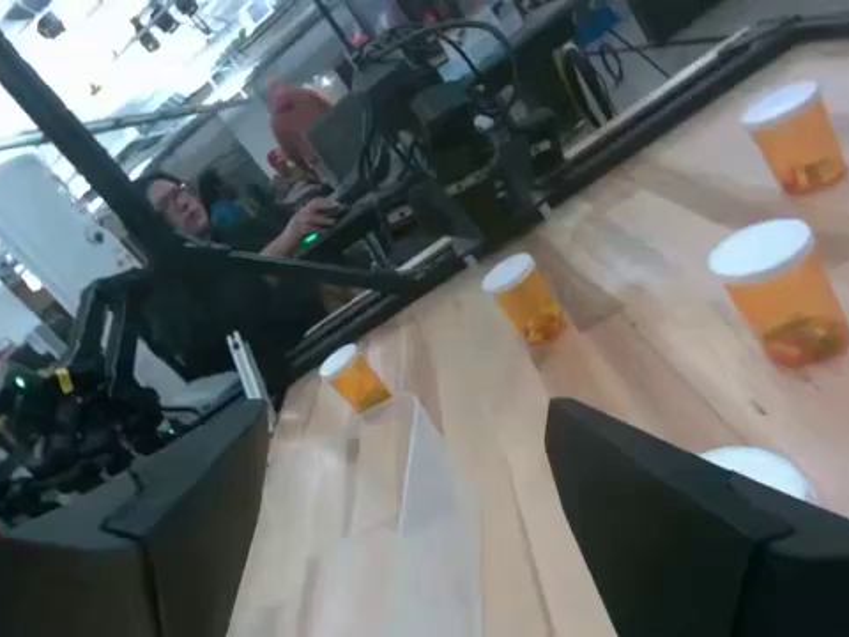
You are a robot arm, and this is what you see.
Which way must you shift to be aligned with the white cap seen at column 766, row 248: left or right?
right

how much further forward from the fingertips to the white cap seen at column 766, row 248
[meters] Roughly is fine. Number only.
0.18

